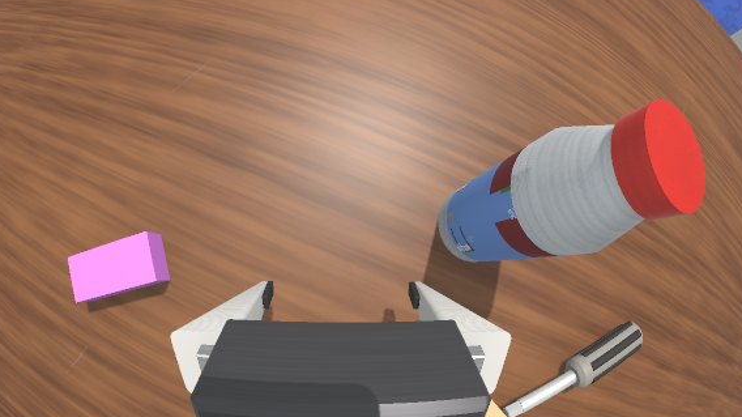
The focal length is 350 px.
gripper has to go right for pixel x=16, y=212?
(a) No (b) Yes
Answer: (a)
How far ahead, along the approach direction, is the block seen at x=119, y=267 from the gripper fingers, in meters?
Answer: 0.012 meters.
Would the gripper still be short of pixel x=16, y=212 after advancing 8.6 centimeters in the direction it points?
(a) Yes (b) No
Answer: (b)
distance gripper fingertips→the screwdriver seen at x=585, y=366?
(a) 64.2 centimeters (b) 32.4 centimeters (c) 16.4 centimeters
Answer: (c)
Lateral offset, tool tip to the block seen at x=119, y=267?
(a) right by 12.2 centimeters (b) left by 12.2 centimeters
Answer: (b)
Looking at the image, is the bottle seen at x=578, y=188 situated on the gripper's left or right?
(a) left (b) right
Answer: (b)
